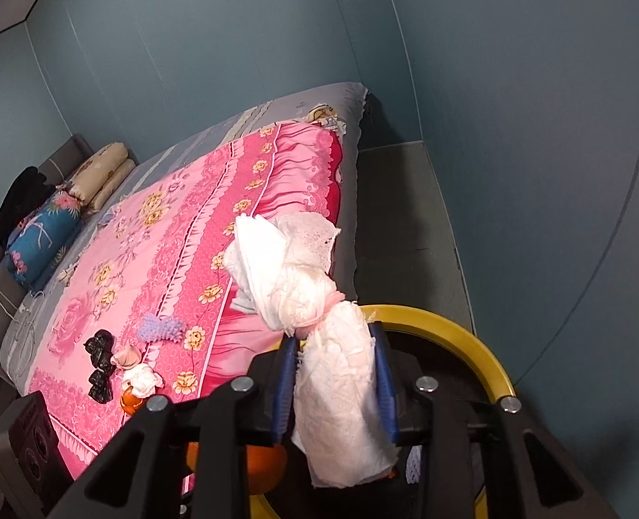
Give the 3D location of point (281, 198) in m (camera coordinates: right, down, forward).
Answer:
(-0.083, -0.130, 0.598)

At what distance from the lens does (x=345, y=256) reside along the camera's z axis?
574 mm

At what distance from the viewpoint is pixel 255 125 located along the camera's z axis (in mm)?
1167

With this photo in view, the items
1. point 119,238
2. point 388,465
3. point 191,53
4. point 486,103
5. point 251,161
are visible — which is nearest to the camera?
point 388,465

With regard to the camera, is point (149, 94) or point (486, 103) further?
point (149, 94)

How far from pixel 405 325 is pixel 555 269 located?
0.194 metres

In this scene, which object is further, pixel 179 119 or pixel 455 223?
pixel 179 119

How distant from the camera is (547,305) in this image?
268 mm

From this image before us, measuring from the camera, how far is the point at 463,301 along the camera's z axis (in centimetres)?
80.7

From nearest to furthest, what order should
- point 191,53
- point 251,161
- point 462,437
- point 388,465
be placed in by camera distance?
point 462,437 → point 388,465 → point 251,161 → point 191,53

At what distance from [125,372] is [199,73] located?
1689mm

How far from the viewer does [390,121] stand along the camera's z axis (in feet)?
4.846

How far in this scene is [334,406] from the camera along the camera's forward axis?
94 mm

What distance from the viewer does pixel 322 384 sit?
0.099m

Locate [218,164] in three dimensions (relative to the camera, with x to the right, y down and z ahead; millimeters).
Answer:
(-344, -322, 888)

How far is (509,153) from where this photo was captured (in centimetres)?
33.3

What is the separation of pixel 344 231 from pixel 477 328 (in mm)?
492

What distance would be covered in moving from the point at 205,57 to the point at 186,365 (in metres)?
1.687

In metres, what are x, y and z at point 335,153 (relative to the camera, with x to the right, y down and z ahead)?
(0.040, -0.284, 0.722)

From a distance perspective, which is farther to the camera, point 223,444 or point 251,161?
point 251,161

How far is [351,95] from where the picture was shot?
1.172 metres

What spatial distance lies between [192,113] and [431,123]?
1471 millimetres

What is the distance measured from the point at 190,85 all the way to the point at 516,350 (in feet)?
6.552
